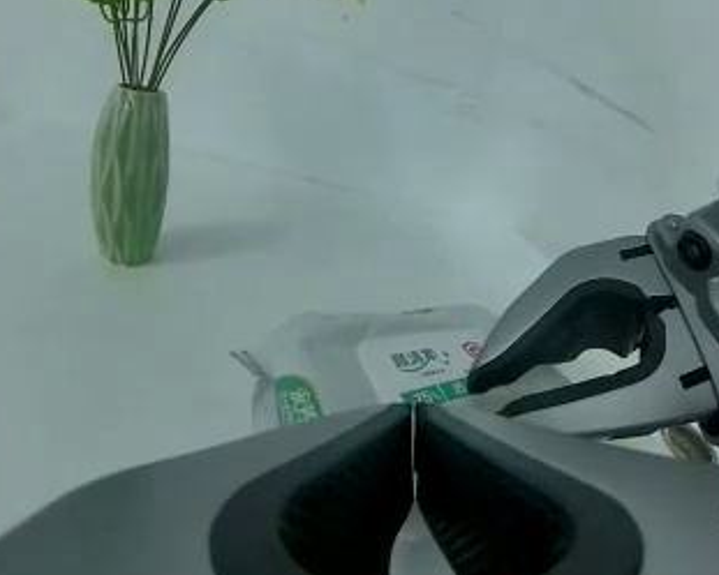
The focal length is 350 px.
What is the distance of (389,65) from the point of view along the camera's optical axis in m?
0.475

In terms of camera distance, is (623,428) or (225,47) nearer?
(623,428)

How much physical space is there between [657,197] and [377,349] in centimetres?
92.1

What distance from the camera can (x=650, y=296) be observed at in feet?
0.432

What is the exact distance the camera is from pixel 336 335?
19.4cm

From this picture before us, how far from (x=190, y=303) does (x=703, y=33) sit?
1.091m

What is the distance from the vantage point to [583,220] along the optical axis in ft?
2.245

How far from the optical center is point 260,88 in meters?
0.478

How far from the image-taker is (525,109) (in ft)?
1.744

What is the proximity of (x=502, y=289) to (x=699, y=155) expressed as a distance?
2.651 feet

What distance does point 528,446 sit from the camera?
0.077 meters

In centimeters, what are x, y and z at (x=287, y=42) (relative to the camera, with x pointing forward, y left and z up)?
(44.3, 11.7, 35.6)

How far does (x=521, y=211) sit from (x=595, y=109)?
0.263 meters

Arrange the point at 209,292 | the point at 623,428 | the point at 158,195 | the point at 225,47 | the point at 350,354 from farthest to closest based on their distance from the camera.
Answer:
the point at 225,47 → the point at 209,292 → the point at 158,195 → the point at 350,354 → the point at 623,428

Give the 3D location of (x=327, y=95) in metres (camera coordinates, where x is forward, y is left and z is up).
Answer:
(0.494, 0.057, 0.295)

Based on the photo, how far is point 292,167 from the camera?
0.552m

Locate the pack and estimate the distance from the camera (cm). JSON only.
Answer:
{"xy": [366, 359], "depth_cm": 18.4}

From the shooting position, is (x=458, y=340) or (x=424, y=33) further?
(x=424, y=33)
